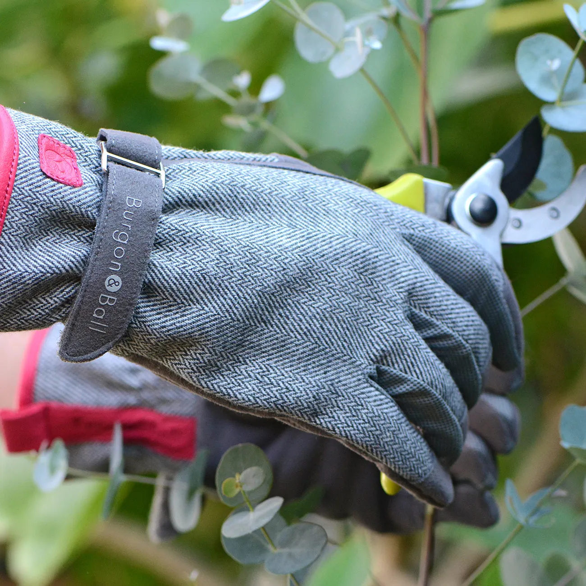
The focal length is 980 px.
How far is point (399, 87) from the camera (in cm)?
67.0
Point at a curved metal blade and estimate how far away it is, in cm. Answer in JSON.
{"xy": [521, 160], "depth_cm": 45.3}
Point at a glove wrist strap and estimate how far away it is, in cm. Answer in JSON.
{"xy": [117, 246], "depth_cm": 37.9}
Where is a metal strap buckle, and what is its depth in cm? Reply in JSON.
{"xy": [129, 163], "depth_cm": 39.5}
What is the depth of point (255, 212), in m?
0.41
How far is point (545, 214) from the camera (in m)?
0.46
